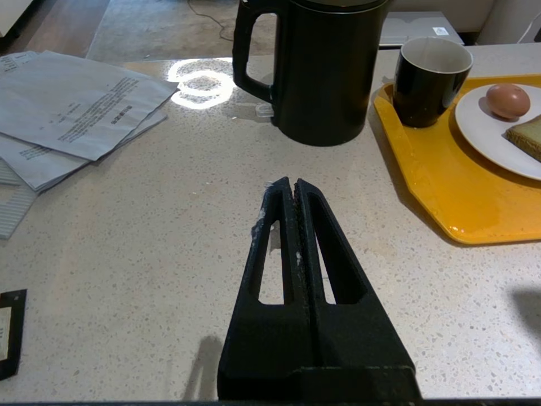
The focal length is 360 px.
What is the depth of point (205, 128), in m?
0.538
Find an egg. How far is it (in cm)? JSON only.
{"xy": [507, 97], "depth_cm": 50.0}
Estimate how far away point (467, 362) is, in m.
0.329
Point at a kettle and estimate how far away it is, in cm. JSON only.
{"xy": [316, 95], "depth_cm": 45.1}
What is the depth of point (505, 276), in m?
0.379
